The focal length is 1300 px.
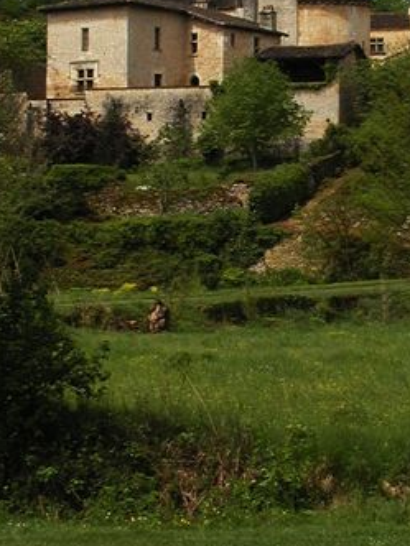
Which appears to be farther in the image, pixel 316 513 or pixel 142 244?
pixel 142 244

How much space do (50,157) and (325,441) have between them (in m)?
47.1

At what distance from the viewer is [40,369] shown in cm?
1542

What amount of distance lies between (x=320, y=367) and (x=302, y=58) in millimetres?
46949

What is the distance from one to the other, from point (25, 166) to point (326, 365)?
97.9 ft

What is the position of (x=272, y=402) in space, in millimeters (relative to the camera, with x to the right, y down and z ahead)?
(958, 1832, 18487)

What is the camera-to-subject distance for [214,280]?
4679cm

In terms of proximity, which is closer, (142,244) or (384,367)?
(384,367)

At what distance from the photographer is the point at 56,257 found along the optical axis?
49352 millimetres

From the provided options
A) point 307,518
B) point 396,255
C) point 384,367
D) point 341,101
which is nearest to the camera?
point 307,518

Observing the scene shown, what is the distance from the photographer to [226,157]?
62020 millimetres

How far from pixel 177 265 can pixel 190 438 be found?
34.0m

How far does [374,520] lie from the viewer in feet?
41.6

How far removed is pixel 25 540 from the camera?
453 inches

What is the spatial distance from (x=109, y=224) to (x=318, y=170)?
38.1 feet

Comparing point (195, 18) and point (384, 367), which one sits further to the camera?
point (195, 18)

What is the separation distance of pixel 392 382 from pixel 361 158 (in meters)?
32.0

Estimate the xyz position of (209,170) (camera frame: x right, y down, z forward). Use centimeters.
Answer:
(23, -480, 6081)

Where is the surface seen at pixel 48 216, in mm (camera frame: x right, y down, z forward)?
(-6319, -2302, 53164)

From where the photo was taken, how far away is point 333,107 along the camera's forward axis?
63.6 m

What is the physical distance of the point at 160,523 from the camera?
13.0 m

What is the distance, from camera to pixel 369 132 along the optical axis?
4767 cm

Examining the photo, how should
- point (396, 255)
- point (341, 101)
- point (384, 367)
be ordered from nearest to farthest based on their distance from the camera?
point (384, 367), point (396, 255), point (341, 101)
